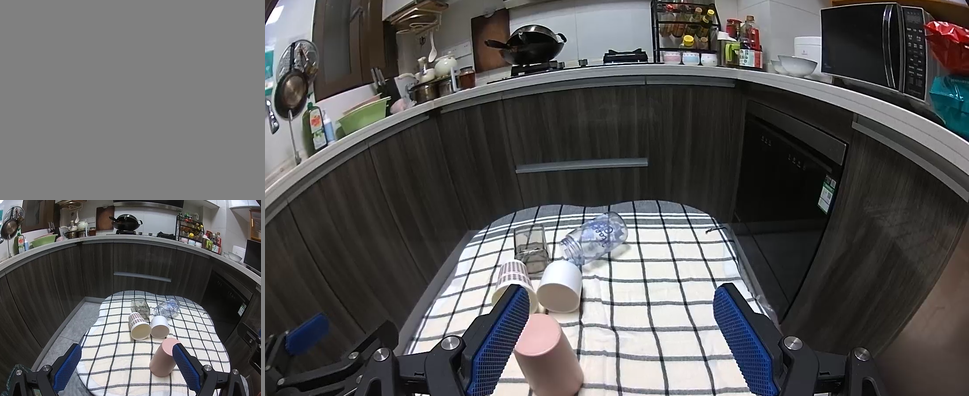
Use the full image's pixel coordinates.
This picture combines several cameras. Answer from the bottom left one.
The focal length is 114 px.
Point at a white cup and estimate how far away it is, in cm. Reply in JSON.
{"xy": [160, 327], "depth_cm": 37.5}
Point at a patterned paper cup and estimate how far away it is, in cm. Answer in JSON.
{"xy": [139, 325], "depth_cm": 36.4}
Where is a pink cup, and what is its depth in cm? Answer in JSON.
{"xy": [162, 357], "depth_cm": 24.6}
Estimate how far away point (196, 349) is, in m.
0.357
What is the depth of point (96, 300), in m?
1.391
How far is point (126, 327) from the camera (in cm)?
44.4
